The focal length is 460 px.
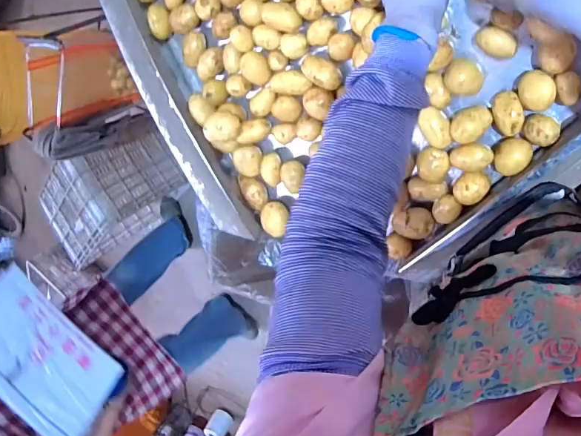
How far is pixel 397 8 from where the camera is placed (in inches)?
14.02

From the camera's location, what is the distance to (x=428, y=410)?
0.224m

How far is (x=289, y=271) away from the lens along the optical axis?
350 mm

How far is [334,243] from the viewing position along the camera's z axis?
348mm

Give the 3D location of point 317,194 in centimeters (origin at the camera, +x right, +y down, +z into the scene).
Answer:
(2.2, -1.9, 36.2)

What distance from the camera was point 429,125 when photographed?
51.7 cm

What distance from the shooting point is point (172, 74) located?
656mm

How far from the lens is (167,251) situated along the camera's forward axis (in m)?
1.947

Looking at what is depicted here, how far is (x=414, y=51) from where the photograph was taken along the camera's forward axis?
0.356 m

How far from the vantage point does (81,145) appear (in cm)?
114.1
